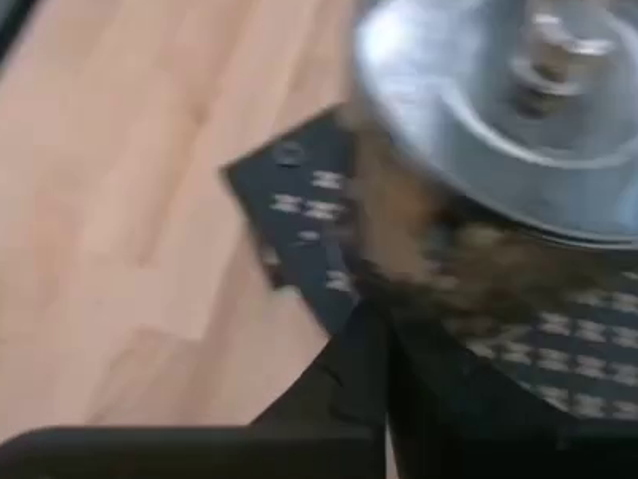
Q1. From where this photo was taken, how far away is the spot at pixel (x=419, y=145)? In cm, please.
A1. Close to 9.7 cm.

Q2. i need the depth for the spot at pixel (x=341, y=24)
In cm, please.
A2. Close to 36.7 cm.

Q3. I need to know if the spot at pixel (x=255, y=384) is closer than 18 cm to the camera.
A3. Nope

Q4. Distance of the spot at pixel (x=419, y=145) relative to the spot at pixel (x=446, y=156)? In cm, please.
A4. Roughly 0.6 cm in a straight line.

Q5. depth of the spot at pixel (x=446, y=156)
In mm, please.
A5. Maybe 97 mm.

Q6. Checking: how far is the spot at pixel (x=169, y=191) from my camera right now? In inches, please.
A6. That's 12.8 in.

